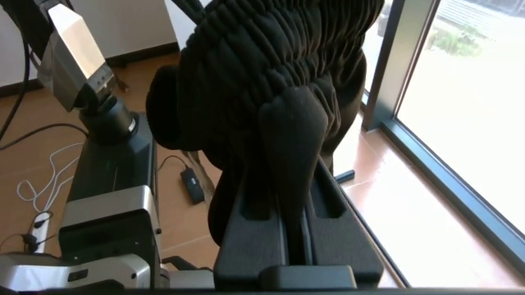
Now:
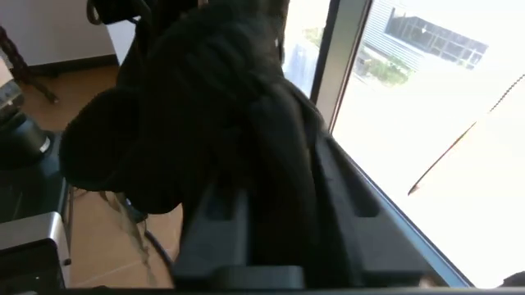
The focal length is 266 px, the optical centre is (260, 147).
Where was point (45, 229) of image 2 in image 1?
[139, 201]
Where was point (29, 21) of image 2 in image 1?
[103, 17]
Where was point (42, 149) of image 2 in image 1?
[130, 128]
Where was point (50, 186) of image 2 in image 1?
[139, 162]
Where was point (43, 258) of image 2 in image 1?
[140, 226]
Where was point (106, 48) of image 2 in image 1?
[167, 36]
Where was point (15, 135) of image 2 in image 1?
[110, 115]
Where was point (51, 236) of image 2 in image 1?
[144, 207]
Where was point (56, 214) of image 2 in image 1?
[146, 187]
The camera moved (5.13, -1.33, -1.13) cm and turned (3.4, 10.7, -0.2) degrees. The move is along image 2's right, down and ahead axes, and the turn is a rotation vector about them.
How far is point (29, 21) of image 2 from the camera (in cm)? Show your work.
In image 1: (103, 17)
Lens distortion: small
With the camera's turn undone = (103, 17) rotated by (-3.4, -10.7, 0.2) degrees = (34, 19)
Disparity in x = 34 - 29 = 5 px, too small to triangulate
Depth by eye ≈ 205.9 cm
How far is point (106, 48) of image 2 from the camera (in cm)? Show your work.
In image 1: (167, 36)
Lens distortion: small
With the camera's turn undone = (167, 36) rotated by (-3.4, -10.7, 0.2) degrees = (110, 45)
Disparity in x = 110 - 106 = 4 px, too small to triangulate
Depth by eye ≈ 243.0 cm
